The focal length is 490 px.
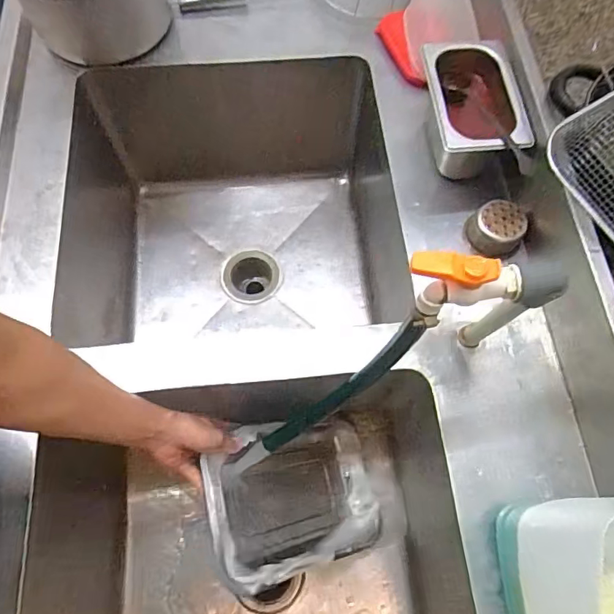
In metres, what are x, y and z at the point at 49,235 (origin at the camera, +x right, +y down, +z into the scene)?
(-0.346, -0.096, 0.656)

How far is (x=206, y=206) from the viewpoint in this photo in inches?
40.08

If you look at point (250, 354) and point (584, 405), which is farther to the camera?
point (250, 354)

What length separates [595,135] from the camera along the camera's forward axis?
49.5cm

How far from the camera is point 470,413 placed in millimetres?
571

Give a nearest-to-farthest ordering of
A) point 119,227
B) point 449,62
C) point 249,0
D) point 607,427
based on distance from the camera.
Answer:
point 607,427 < point 449,62 < point 249,0 < point 119,227

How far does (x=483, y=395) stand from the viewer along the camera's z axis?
0.580 meters

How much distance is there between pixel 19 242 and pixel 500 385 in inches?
25.28

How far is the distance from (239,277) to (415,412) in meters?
0.423

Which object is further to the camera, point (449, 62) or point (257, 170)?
point (257, 170)

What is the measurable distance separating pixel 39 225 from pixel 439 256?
550 millimetres

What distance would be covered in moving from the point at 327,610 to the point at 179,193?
0.812 meters

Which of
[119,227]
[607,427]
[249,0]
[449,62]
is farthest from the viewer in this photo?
[119,227]

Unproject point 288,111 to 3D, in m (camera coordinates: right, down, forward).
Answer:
(-0.034, -0.360, 0.901)

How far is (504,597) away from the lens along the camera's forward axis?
48.9cm

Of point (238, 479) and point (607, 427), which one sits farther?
point (238, 479)

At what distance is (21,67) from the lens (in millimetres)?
751

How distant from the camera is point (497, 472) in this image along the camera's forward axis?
1.765 ft

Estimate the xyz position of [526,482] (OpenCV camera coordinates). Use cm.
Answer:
(23.9, 19.1, 53.2)

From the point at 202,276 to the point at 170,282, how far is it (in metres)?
0.063

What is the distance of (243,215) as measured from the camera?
102.5 cm

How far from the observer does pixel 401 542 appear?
77.4 cm

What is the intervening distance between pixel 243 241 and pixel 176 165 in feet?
0.673
